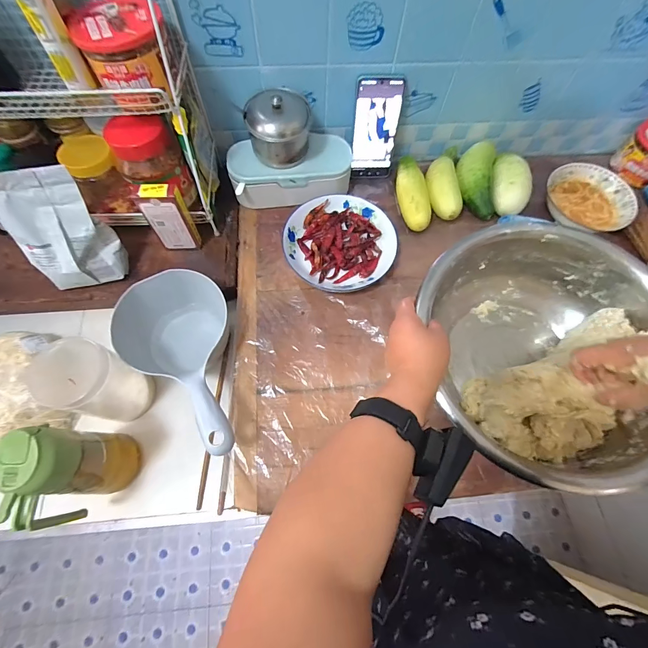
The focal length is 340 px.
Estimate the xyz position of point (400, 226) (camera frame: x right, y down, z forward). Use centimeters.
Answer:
(13.0, -16.5, 57.1)

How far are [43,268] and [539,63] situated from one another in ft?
2.509

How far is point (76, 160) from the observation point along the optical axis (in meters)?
0.465

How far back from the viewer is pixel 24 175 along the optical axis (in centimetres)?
39.5

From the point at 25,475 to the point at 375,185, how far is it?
612 millimetres

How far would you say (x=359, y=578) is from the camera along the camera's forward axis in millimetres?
217

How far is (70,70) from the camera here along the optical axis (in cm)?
37.7

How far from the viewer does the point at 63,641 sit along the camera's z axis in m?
0.855

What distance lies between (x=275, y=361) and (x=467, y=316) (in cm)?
30.3

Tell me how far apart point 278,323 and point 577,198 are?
53.9 cm

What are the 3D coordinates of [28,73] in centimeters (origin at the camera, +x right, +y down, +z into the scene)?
(-38.0, -32.3, 43.2)

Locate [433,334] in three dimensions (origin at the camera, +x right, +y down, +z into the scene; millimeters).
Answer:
(121, 12, 371)

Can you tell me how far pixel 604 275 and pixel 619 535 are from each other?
0.760 m

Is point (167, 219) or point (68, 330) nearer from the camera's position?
point (167, 219)

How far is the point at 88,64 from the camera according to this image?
384 millimetres

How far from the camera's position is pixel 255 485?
432 millimetres

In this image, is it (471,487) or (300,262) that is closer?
(471,487)

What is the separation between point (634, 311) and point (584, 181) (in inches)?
10.33

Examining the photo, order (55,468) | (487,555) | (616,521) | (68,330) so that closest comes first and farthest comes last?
(55,468) < (487,555) < (68,330) < (616,521)

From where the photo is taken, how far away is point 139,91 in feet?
1.292

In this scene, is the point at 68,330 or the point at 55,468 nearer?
the point at 55,468

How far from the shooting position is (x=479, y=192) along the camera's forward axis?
55.5 cm

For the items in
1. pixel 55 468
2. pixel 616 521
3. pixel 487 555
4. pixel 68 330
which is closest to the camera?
pixel 55 468
